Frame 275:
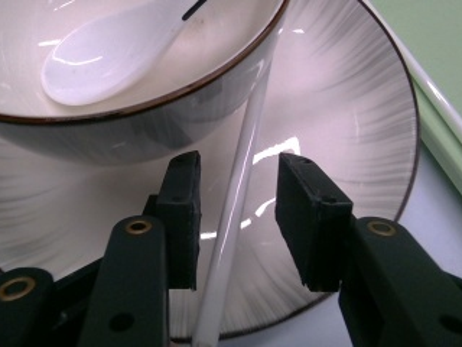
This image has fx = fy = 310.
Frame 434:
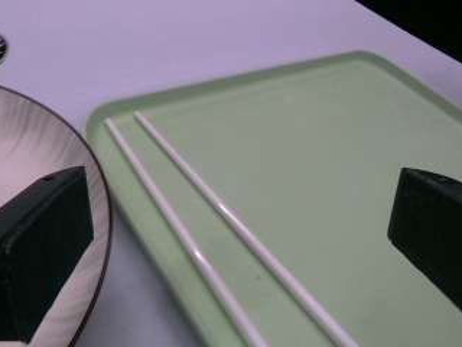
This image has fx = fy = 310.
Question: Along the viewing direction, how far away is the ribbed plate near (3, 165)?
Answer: Depth: 15.4 centimetres.

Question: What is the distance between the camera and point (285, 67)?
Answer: Somewhere near 31.1 centimetres.

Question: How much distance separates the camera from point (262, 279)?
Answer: 16.8 centimetres, roughly.

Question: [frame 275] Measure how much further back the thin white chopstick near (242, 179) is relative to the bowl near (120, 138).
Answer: 6.3 centimetres.

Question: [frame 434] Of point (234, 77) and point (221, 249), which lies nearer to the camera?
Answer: That's point (221, 249).

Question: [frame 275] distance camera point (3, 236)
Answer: Roughly 10.3 centimetres.

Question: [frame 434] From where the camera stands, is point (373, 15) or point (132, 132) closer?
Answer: Point (132, 132) is in front.

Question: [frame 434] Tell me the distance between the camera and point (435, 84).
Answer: It's roughly 42.6 centimetres from the lens.

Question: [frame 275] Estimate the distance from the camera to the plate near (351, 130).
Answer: 14.4 centimetres.

